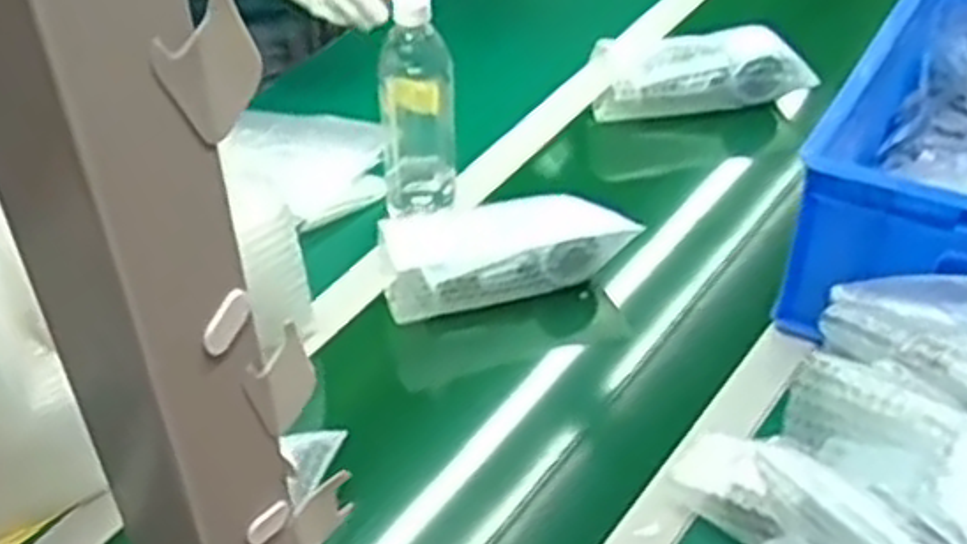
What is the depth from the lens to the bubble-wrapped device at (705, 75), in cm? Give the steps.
Edges: (593, 105), (818, 77)
True size across the line of sight ≈ 23.6 cm
Size in the image = √((818 − 593)² + (105 − 77)²) = 227 px
Focal length ≈ 1110 px
Distance from the camera = focal length × true size / size in the image = 1110 × 23.6 / 227 = 115.4 cm
